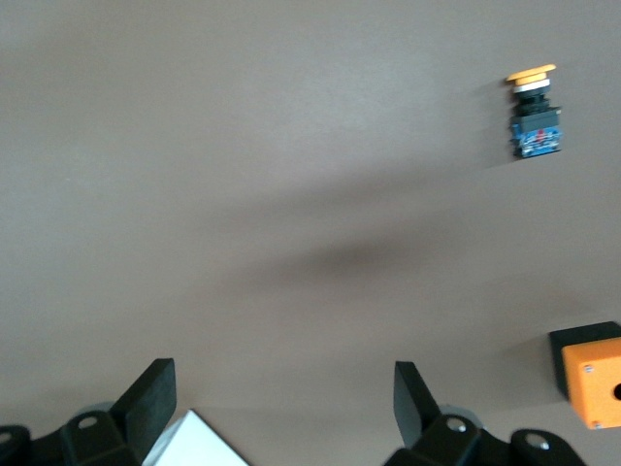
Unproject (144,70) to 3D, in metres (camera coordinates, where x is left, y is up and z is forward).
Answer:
(0.184, 0.179, 0.406)

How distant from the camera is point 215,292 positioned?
462 millimetres

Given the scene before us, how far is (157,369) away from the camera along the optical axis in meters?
0.138

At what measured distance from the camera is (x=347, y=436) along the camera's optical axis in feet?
1.613

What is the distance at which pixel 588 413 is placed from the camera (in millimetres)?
377

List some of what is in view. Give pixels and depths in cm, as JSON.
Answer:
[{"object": "orange cube", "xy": [591, 375], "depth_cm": 36.8}, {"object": "orange-capped button", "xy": [534, 115], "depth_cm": 34.8}]

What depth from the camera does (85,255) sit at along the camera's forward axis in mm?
470

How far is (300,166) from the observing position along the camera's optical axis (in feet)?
1.355

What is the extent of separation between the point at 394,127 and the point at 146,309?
0.374m

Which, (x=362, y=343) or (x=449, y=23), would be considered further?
(x=362, y=343)

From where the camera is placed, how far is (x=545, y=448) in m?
0.092

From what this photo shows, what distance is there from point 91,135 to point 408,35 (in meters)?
0.365

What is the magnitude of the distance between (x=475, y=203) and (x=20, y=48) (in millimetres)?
529

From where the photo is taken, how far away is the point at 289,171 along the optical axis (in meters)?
0.416

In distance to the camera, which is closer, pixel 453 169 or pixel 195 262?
pixel 453 169

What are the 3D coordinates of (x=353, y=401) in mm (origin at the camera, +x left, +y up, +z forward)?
(-52, -213, 478)

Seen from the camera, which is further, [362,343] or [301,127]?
[362,343]

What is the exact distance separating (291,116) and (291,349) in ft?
0.913
